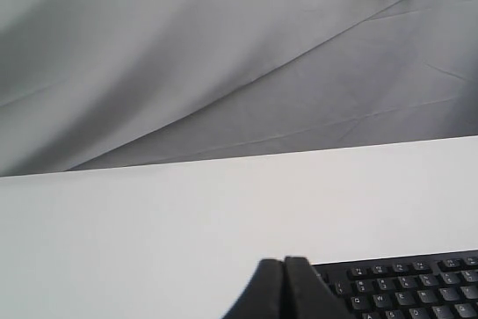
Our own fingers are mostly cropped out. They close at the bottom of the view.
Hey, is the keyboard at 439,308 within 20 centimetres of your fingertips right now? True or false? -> False
